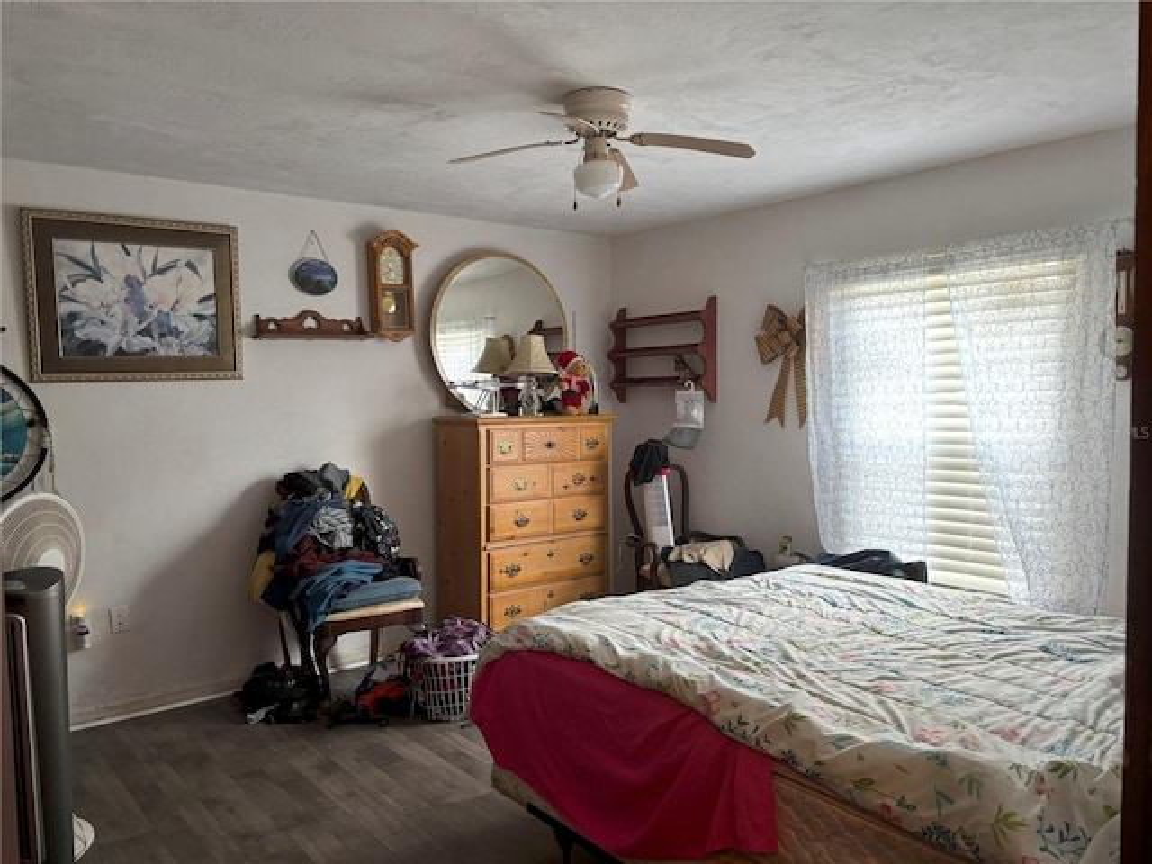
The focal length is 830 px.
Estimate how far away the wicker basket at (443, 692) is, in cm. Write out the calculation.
Edges: (409, 676), (474, 676)
True span ≈ 28.7 cm
Span in the image = 474 − 409 = 65 px
Distance = focal length × true span ÷ span in the image = 830 × 28.7 ÷ 65 = 366.5 cm
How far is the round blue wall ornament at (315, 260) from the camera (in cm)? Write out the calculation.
Edges: (307, 236), (335, 289)
True span ≈ 30.2 cm
Span in the image = √((335 − 307)² + (289 − 236)²) = 60 px
Distance = focal length × true span ÷ span in the image = 830 × 30.2 ÷ 60 = 417.8 cm
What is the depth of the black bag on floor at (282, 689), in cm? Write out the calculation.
Edges: (234, 693), (319, 693)
True span ≈ 37.7 cm
Span in the image = 319 − 234 = 85 px
Distance = focal length × true span ÷ span in the image = 830 × 37.7 ÷ 85 = 368.1 cm
